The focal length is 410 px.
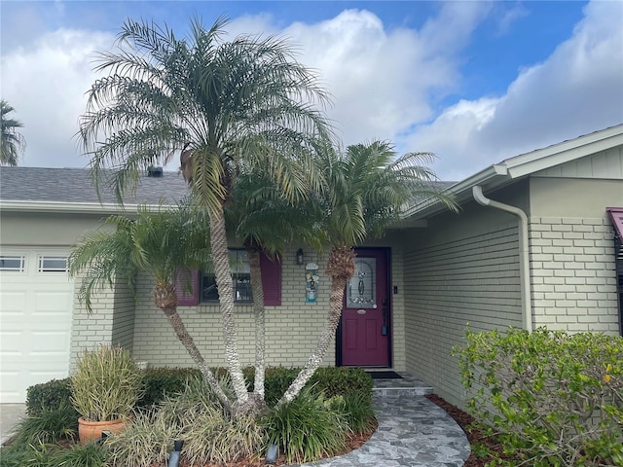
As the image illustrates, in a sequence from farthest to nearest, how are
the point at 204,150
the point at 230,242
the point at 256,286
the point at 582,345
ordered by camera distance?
the point at 230,242
the point at 256,286
the point at 204,150
the point at 582,345

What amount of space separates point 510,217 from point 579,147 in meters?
0.99

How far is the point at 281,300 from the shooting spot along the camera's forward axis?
7.64 m

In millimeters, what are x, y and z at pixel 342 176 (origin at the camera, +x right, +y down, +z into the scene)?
(333, -618, 4434)

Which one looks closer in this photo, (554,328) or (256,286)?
(554,328)

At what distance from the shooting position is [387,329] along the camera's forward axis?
8.23 meters

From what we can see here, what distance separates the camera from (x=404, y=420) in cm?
538

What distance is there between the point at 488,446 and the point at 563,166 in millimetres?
3152

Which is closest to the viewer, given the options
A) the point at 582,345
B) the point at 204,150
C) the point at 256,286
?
the point at 582,345

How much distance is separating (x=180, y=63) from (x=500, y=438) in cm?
463

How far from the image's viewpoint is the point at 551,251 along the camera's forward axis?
4.48m

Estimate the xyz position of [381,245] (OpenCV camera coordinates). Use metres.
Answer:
(1.41, 0.25, 8.27)

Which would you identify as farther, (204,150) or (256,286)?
(256,286)

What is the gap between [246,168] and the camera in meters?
4.66

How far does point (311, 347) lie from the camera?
7570 millimetres

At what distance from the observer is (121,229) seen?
4.75m

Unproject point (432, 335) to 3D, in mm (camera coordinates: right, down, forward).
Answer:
(2035, 1708, 6859)

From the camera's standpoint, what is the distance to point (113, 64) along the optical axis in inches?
167

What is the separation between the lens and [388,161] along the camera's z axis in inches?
186

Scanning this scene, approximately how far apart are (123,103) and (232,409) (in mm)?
3488

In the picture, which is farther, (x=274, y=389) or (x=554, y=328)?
(x=274, y=389)

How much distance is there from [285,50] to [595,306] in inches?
172

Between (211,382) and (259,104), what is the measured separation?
3.12m
